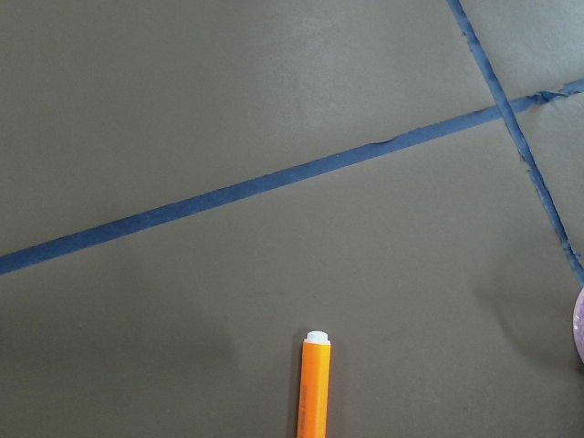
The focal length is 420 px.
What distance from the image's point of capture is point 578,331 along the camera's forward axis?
0.279 metres

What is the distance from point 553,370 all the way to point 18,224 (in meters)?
0.338

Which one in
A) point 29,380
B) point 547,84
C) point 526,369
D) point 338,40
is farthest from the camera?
point 547,84

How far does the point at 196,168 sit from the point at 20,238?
10.5 centimetres

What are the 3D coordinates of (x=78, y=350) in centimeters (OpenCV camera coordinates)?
(-11.6, 7.0, 23.0)

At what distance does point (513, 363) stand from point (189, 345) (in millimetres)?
202

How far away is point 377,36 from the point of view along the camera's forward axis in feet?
0.991

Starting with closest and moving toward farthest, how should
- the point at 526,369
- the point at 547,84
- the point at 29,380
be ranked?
the point at 29,380
the point at 526,369
the point at 547,84

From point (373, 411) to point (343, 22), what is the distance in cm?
25.7

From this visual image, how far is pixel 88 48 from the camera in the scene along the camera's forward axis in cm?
26.5

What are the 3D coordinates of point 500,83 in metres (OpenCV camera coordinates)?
(0.153, -0.101, 0.312)

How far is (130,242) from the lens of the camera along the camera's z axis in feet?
0.807

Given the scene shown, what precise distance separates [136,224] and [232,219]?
0.182 ft

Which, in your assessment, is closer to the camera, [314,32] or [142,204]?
[142,204]

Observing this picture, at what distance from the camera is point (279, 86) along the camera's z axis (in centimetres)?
28.2

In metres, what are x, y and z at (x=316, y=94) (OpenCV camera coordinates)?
(0.016, -0.085, 0.285)

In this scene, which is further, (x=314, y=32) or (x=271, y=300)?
(x=314, y=32)

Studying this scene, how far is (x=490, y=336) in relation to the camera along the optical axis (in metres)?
0.271

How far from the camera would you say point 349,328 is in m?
0.257

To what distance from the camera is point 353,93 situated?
290mm

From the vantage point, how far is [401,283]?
0.268 meters

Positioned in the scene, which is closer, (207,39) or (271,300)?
(271,300)

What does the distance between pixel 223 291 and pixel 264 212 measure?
5.4 cm
